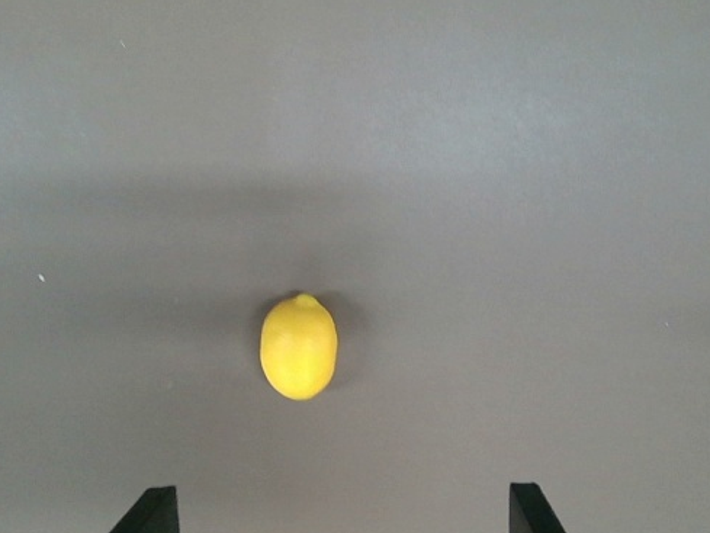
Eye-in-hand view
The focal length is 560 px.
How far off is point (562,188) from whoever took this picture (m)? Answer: About 0.485 meters from the camera.
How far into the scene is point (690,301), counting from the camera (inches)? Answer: Point (690,301) sits about 19.7 inches away.
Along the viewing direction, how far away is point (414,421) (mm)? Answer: About 530 millimeters from the camera.
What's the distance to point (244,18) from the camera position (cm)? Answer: About 46.7 centimeters from the camera.
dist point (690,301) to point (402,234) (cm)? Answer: ~27.4 centimeters
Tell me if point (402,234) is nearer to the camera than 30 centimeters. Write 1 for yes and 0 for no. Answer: 0
